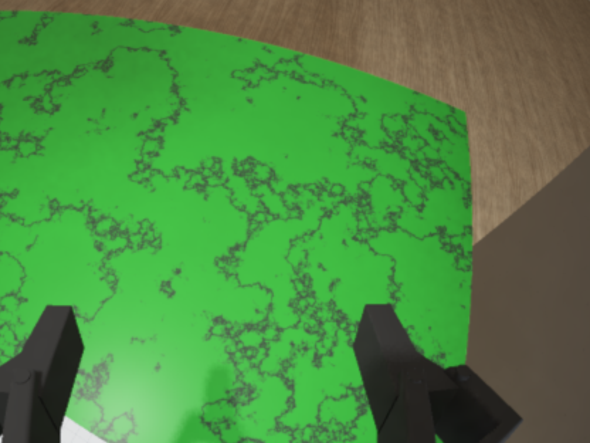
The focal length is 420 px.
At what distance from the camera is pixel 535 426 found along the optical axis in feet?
1.402

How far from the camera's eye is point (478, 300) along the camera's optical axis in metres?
0.684

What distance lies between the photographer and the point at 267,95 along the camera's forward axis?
0.437 metres

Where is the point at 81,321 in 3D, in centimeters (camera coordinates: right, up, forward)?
(-16.3, -7.5, 28.7)

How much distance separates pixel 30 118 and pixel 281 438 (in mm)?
387

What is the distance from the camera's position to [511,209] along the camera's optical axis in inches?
57.70

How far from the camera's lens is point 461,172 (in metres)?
0.447

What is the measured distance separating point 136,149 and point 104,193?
0.181ft

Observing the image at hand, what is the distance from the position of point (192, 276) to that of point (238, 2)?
1.740 m

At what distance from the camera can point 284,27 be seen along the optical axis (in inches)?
65.96

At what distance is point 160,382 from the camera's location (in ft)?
0.920

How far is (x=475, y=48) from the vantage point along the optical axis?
1961mm

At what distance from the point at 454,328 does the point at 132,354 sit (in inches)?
10.84

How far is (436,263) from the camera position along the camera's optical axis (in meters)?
0.383

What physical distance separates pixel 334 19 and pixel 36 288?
1827 millimetres

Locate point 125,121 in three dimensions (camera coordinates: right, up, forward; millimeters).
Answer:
(-162, 103, 386)

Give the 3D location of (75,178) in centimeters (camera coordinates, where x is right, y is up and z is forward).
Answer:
(-19.6, 4.4, 34.5)
